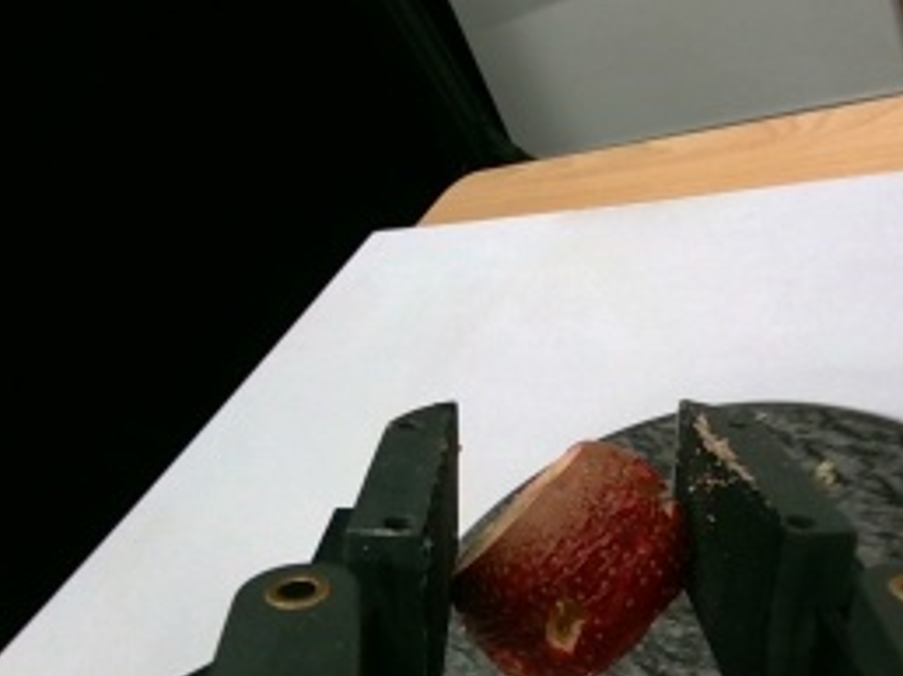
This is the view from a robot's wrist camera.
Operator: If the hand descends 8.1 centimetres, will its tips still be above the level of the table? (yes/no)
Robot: Yes
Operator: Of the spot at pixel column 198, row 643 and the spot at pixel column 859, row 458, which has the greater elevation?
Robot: spot at pixel column 859, row 458
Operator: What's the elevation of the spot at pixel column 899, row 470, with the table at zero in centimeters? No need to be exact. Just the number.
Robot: 2
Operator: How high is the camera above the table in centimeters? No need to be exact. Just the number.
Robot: 20
